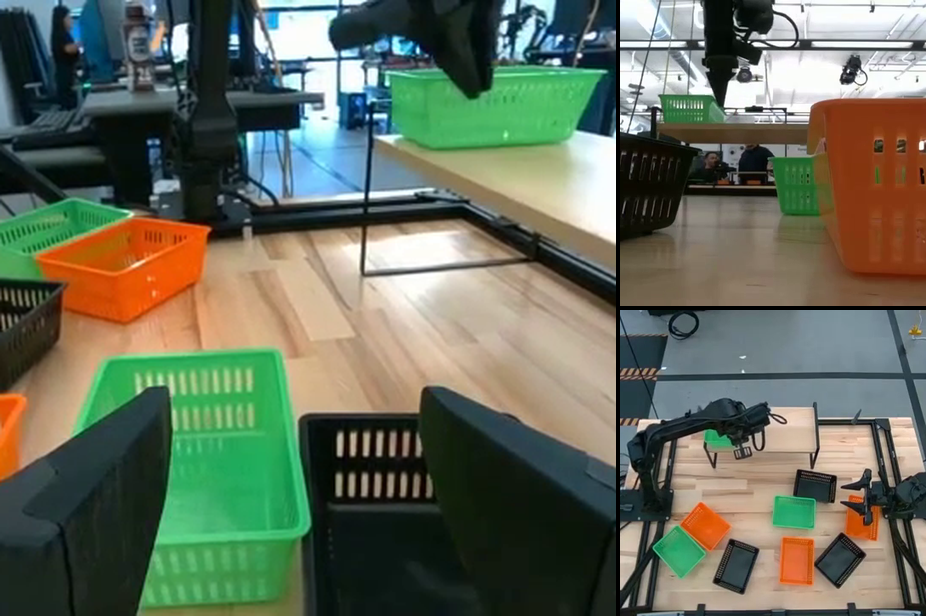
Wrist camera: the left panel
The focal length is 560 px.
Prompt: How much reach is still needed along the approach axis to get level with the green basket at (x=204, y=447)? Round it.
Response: Roughly 20cm.

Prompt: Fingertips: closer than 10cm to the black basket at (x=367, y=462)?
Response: No

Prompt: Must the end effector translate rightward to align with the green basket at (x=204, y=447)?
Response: No

